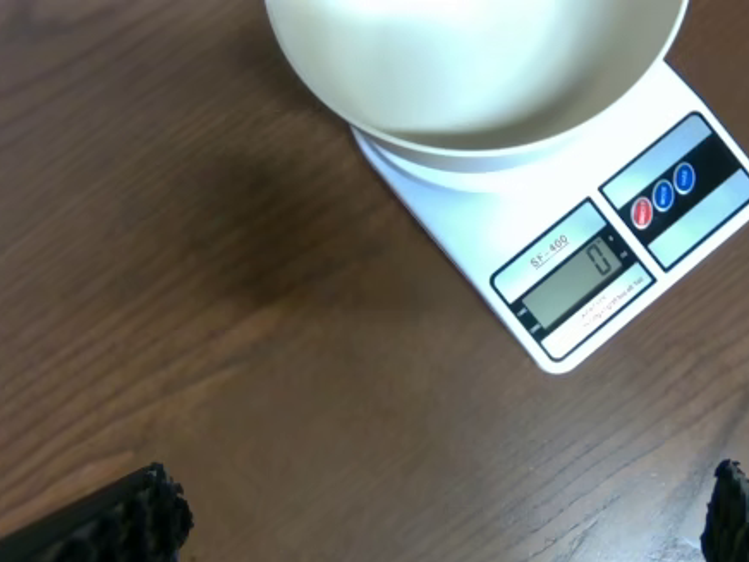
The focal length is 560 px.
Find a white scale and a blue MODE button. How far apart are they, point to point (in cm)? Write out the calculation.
White scale: pixel (572, 232), depth ≈ 28.6 cm
Blue MODE button: pixel (682, 172), depth ≈ 28.9 cm
Difference in the image plane ≈ 6.6 cm
Depth difference = 28.9 - 28.6 = 0.3 cm
Distance = √(difference in the image plane² + depth difference²) = √(6.6² + 0.3²) = 6.6 cm
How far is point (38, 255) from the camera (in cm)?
31.7
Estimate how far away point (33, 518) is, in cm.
29.8
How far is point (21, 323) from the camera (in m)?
0.313
